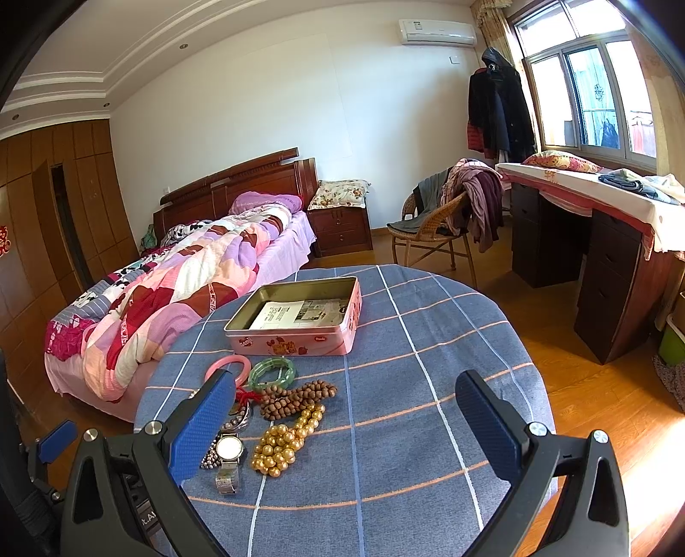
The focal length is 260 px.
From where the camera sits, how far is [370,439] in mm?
226

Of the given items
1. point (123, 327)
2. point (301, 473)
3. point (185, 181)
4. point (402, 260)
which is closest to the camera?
point (301, 473)

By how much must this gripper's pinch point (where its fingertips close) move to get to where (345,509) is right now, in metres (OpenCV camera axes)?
(-0.001, 0.136, 0.031)

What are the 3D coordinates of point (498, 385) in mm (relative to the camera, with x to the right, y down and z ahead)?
(161, 95, 231)

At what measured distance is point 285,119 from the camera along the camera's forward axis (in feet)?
6.919

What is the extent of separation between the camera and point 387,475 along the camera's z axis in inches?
7.28

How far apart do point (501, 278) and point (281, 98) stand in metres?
2.517

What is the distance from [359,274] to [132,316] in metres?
0.858

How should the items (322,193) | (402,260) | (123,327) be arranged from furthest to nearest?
(322,193) → (402,260) → (123,327)

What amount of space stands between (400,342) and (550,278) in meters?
1.561

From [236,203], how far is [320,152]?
36.34 inches

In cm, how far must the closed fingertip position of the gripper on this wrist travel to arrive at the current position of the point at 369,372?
19.2

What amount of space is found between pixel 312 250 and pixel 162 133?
2.416 meters

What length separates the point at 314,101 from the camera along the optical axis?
6.645 feet

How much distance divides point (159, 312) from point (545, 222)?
72.07 inches

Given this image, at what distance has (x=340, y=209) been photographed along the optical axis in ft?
7.061

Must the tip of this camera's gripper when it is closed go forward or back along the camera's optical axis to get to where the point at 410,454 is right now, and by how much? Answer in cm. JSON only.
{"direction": "forward", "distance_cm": 7.0}

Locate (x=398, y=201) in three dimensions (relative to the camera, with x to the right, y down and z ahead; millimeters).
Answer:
(522, -924, 2455)

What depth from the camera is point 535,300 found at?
125.0cm

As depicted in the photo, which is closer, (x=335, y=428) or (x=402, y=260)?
(x=335, y=428)

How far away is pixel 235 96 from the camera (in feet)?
6.485

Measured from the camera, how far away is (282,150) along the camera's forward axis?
87.56 inches

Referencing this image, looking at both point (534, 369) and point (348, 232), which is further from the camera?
point (348, 232)

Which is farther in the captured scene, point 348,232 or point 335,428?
point 348,232

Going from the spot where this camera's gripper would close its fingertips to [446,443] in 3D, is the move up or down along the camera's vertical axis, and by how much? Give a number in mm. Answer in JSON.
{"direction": "down", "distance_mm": 97}

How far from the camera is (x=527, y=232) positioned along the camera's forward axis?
1.287 metres

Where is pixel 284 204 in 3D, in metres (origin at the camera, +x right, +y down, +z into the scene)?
(-0.488, -0.732, 1.995)
